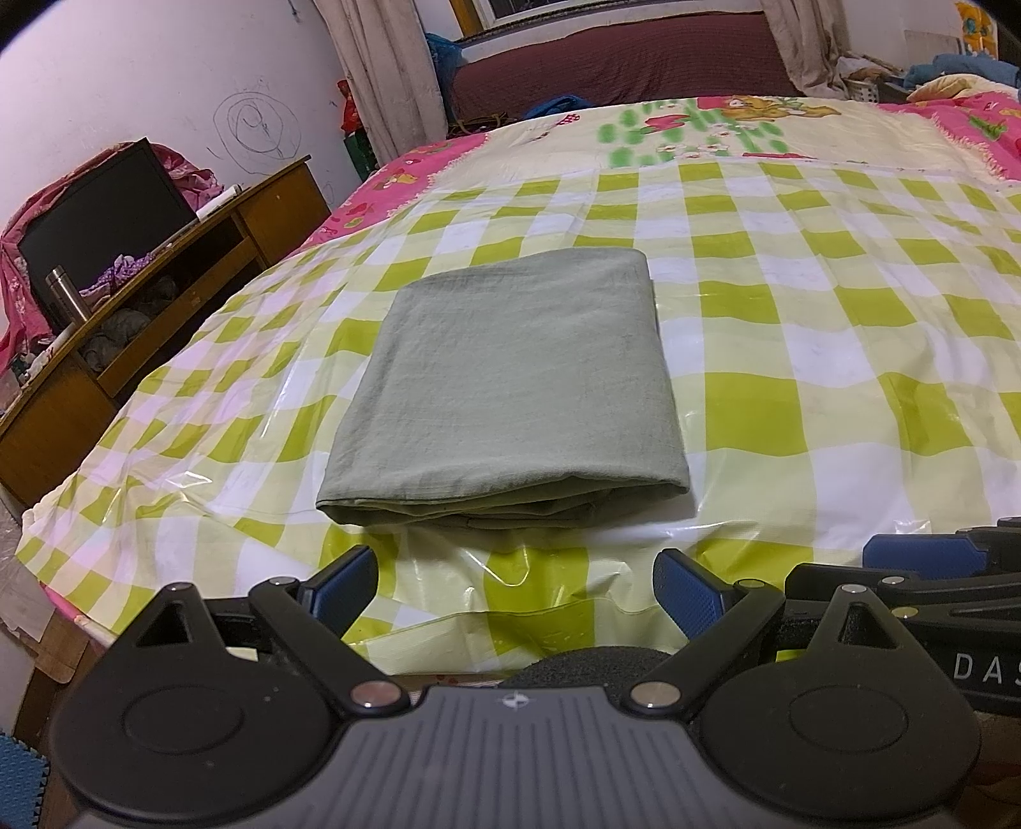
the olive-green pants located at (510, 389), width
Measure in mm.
Maybe 184 mm.
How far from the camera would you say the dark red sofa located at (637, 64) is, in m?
About 1.526 m.
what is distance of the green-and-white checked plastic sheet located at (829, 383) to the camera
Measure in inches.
About 8.8 in.
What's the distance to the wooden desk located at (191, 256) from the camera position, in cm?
The wooden desk located at (191, 256) sits about 112.2 cm away.
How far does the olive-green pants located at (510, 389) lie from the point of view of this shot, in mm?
The depth is 257 mm.
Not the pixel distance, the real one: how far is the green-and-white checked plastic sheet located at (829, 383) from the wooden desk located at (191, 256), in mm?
It comes to 1549 mm.
